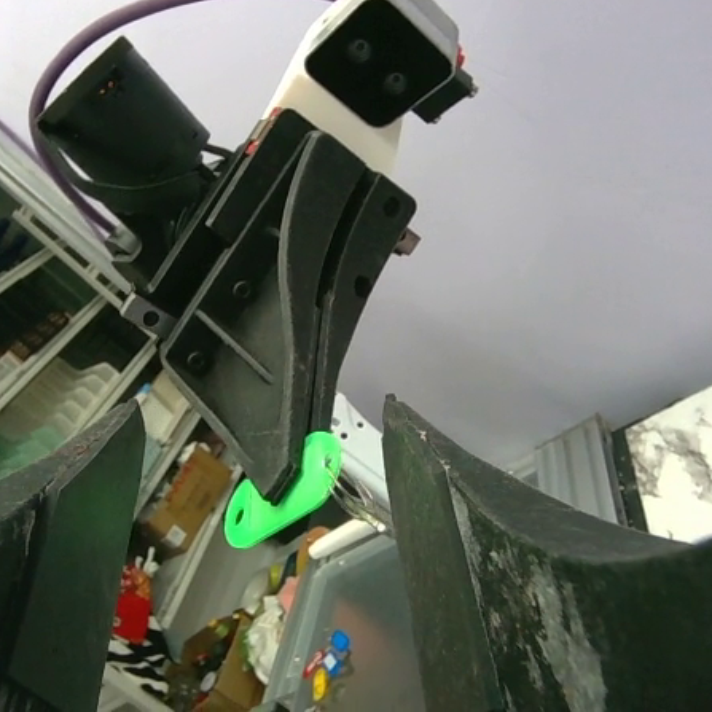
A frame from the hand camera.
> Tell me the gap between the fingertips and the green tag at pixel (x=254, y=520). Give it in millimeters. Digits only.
40
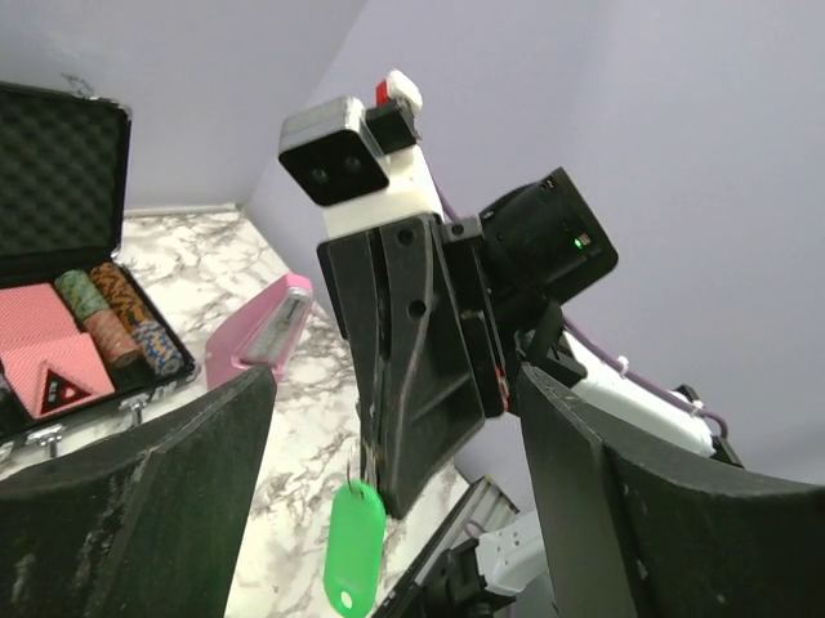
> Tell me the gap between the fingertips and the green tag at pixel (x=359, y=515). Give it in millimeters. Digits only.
55
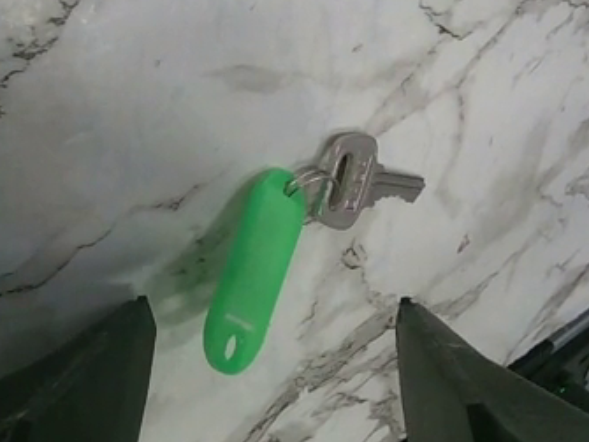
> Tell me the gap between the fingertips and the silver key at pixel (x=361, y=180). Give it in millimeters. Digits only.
51
